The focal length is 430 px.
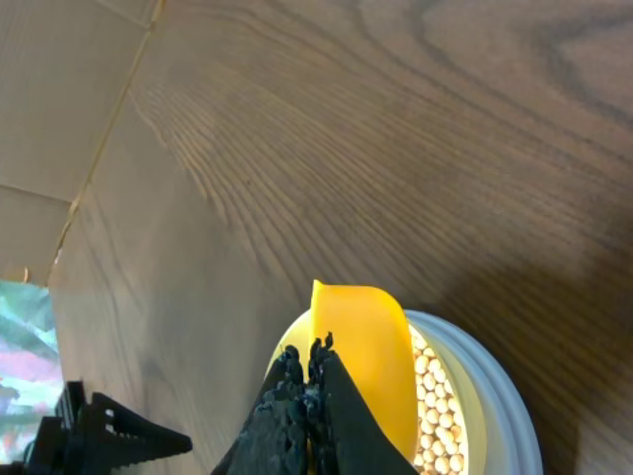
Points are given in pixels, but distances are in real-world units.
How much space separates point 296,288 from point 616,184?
0.231 meters

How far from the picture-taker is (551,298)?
0.229 meters

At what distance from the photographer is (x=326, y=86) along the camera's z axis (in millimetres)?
392

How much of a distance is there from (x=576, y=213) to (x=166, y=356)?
431mm

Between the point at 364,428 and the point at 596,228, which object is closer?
the point at 364,428

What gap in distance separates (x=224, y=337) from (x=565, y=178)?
0.317 m

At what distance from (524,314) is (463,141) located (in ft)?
0.381

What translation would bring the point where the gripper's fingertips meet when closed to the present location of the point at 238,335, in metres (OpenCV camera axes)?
(-0.070, 0.059, 0.310)

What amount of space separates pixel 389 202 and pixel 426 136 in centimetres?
5.3

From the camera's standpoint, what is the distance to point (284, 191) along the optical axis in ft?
1.321

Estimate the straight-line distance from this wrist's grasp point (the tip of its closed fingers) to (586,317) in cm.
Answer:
18.4

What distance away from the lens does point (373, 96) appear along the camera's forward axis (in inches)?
13.72

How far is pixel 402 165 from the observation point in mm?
315

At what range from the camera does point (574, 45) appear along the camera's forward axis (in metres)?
0.249

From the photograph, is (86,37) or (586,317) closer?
(586,317)

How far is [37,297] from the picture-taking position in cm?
93.9

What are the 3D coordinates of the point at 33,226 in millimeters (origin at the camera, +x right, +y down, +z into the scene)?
(-585, -23, 850)

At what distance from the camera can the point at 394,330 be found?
119mm

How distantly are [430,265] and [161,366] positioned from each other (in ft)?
1.164

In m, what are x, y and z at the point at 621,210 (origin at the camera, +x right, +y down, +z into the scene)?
(0.150, -0.013, 0.216)

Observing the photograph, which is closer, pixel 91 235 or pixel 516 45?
pixel 516 45

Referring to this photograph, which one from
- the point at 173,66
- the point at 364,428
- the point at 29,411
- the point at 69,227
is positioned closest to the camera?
the point at 364,428

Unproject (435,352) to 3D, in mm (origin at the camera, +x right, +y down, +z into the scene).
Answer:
(49, 48, 181)

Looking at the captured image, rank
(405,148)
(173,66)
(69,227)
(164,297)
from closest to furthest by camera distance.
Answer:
(405,148), (164,297), (173,66), (69,227)

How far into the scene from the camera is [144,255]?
58.5cm

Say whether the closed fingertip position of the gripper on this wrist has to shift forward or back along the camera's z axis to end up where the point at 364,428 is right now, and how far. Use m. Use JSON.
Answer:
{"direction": "back", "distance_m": 0.031}

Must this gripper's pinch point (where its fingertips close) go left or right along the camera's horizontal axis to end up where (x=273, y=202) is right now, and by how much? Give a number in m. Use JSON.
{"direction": "left", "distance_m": 0.036}
